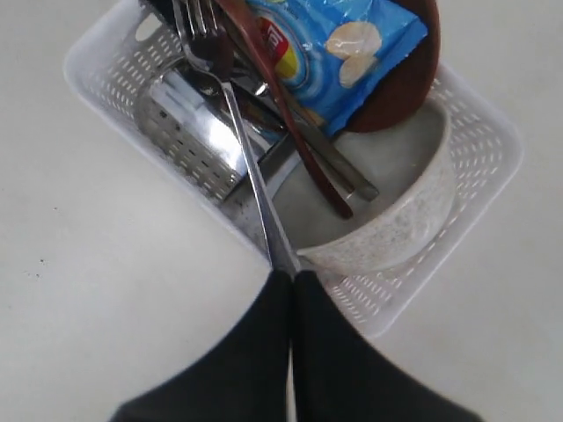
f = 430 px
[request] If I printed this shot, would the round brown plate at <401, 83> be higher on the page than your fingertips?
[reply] yes
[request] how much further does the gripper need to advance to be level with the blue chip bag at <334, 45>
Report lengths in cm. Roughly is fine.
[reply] approximately 13 cm
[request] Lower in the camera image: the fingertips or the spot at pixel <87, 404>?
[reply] the spot at pixel <87, 404>
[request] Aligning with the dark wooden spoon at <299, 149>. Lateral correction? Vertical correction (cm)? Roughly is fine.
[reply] 1 cm right, 1 cm up
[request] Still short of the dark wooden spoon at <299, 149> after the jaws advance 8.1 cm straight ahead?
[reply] yes
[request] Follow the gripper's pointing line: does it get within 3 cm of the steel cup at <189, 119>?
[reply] no
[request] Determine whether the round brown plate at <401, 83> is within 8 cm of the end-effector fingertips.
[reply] no
